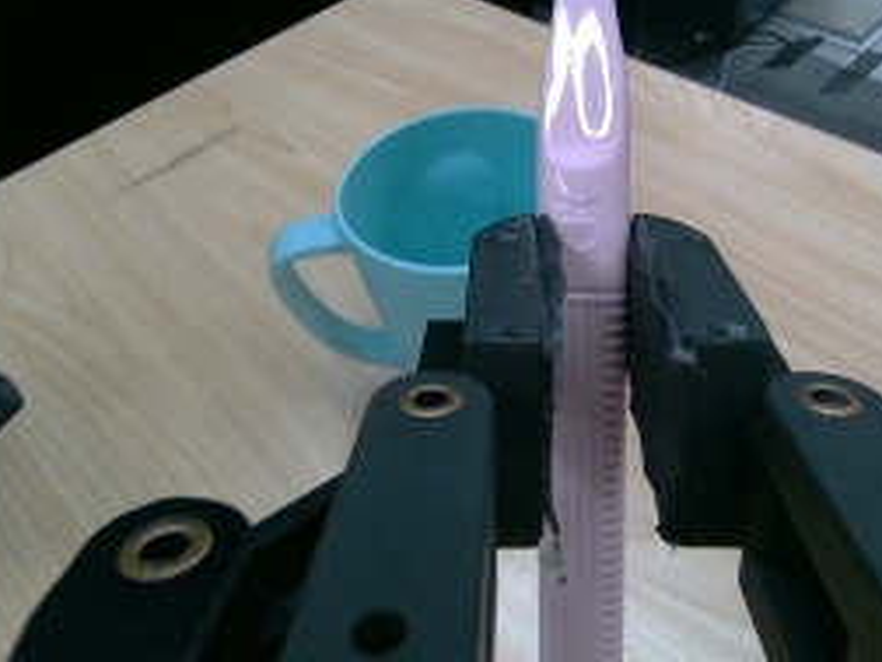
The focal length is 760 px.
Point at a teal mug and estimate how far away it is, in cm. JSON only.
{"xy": [439, 180], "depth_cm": 30.5}
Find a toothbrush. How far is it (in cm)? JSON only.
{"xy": [582, 92], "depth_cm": 9.4}
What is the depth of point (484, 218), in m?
0.315
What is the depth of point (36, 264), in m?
0.398
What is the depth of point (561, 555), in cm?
10.0
